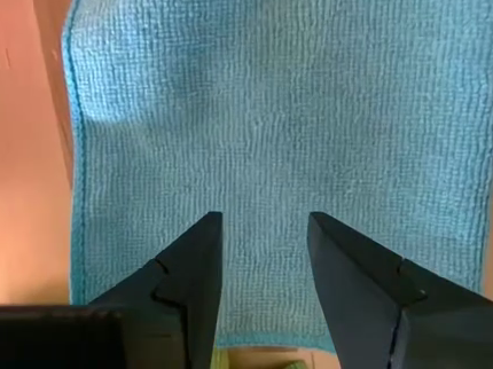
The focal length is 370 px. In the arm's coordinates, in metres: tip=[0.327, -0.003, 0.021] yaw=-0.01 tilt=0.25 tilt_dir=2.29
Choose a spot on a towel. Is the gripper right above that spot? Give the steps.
Towel: at (292, 118)
Where the gripper would land: (279, 203)
Error right in the image ~ 0.005 m
Error up in the image ~ 0.032 m
Image right, in the arm's axes = (cos(yaw), sin(yaw)) = (cos(-0.01), sin(-0.01)) = (1.000, -0.010)
Image up, in the arm's axes = (-sin(yaw), cos(yaw)) = (0.010, 1.000)
Move = error right * image right + error up * image up = 0.005 * (1.000, -0.010) + 0.032 * (0.010, 1.000) = (0.005, 0.032) m
Goal = tip + move = (0.327, -0.003) + (0.005, 0.032) = (0.332, 0.029) m
Distance to move = sqrt(0.005**2 + 0.032**2) = 0.032 m
Lined up (within 0.02 m)? 0.032 >= 0.02, so no
